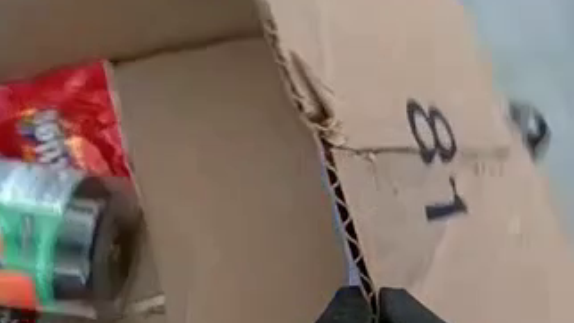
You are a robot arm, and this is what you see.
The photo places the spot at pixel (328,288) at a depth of 0.272 m.
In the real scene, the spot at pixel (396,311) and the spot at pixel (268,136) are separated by 0.216 m, point to point.
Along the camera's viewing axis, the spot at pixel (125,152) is 0.296 m out.
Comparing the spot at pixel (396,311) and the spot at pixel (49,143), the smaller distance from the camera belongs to the spot at pixel (396,311).
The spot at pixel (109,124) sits 0.301 m from the camera.
